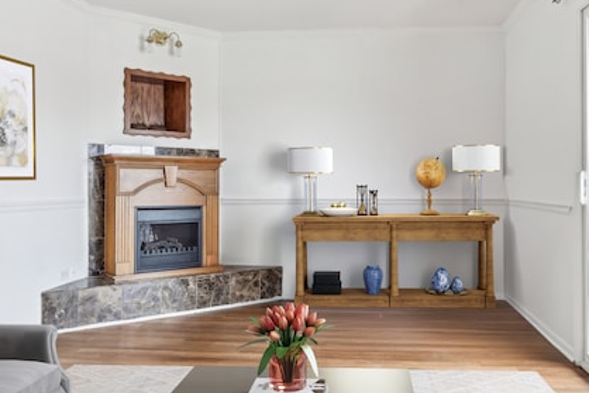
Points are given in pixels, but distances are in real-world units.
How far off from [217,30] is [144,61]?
2.81ft

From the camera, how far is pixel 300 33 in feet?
20.9

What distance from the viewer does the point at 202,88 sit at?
6.34 metres

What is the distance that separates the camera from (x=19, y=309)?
15.2ft

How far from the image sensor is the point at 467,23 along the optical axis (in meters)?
6.02

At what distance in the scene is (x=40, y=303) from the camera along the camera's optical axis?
493 cm

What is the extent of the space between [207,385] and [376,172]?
4.09 metres

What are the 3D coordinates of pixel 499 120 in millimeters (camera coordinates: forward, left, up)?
(6163, -2067, 767)

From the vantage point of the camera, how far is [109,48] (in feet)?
18.8

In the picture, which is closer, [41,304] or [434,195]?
[41,304]

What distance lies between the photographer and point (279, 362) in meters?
2.32

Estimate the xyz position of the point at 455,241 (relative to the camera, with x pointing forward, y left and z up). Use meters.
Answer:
(6.05, -1.59, -0.44)

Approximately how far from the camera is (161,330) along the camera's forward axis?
5058mm

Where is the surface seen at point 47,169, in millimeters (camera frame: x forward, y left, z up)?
(5009, 1964, 215)

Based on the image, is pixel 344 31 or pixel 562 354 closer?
pixel 562 354

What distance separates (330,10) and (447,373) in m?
3.39

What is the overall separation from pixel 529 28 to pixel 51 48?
396 cm

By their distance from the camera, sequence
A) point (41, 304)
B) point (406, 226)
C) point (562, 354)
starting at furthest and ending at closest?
point (406, 226)
point (41, 304)
point (562, 354)

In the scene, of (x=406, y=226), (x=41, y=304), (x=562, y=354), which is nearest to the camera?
(x=562, y=354)

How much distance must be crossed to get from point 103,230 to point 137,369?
78.5 inches

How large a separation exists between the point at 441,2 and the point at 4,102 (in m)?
3.59

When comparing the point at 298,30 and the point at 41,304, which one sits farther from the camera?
the point at 298,30

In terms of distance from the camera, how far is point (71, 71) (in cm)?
535
